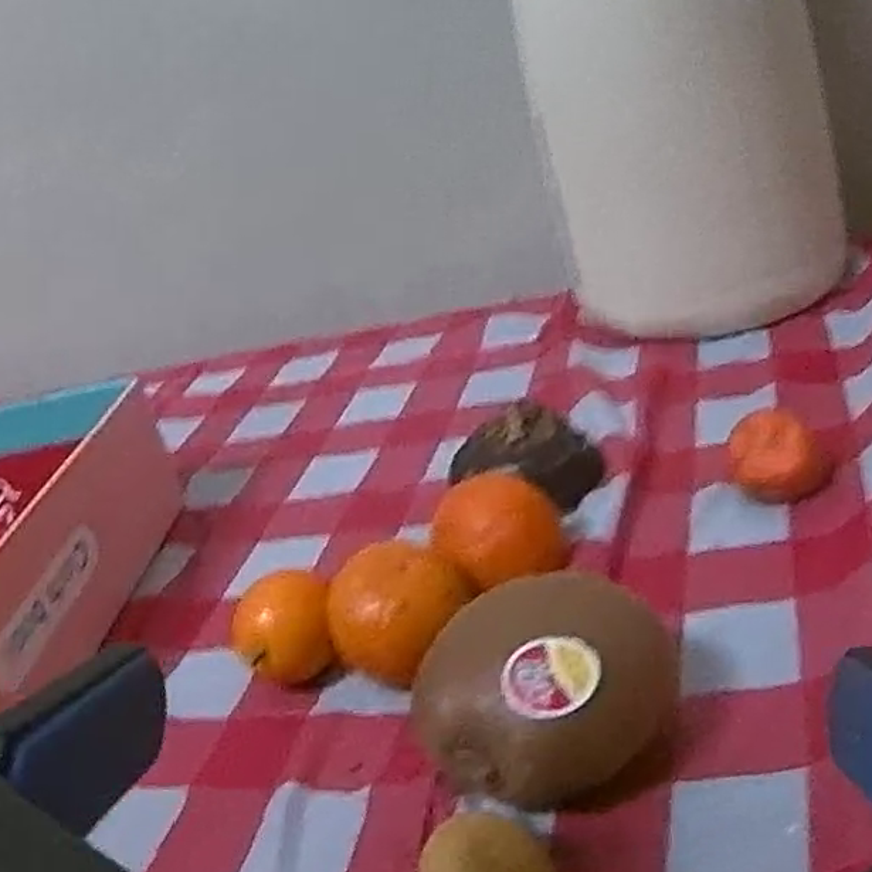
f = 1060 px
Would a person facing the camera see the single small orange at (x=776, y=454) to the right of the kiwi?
no
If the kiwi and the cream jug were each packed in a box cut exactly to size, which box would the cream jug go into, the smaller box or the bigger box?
the bigger box
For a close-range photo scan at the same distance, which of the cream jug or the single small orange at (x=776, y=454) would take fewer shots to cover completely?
the single small orange
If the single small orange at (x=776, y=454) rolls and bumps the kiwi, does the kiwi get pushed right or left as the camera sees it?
left
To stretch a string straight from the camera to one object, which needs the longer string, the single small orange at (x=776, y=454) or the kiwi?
the single small orange
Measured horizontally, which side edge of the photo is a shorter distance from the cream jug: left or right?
right
